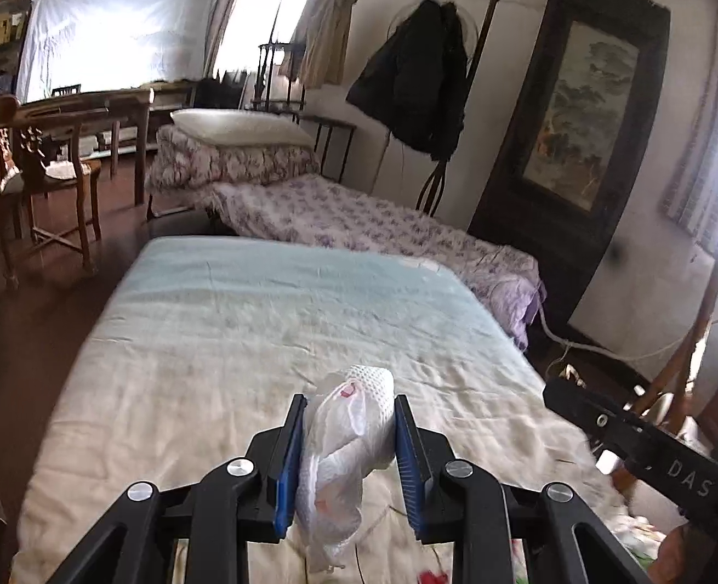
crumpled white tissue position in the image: column 347, row 457
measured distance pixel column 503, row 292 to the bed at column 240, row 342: 66.5 cm
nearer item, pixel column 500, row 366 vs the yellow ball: no yellow ball visible
